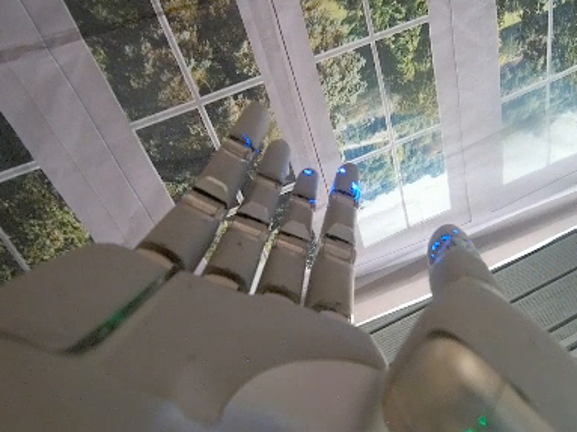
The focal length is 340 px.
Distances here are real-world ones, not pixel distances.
Please compute the straight-line distance between the spot at column 440, row 131 and the spot at column 317, row 68.

That's roughly 30.3 centimetres.

i need the depth for the spot at column 115, row 130

I'd estimate 59.8 centimetres.

i need the depth for the spot at column 158, row 133

Close to 61.2 centimetres.

For the log: distance between the spot at column 158, row 133 and the spot at column 115, row 130?

Looks like 6.5 centimetres.

Please tell me the depth of the spot at column 317, row 68 as seen from the camera.

The depth is 61.3 centimetres.

Tell me the distance from the camera to the spot at column 92, row 68.

The spot at column 92, row 68 sits about 55.8 centimetres away.

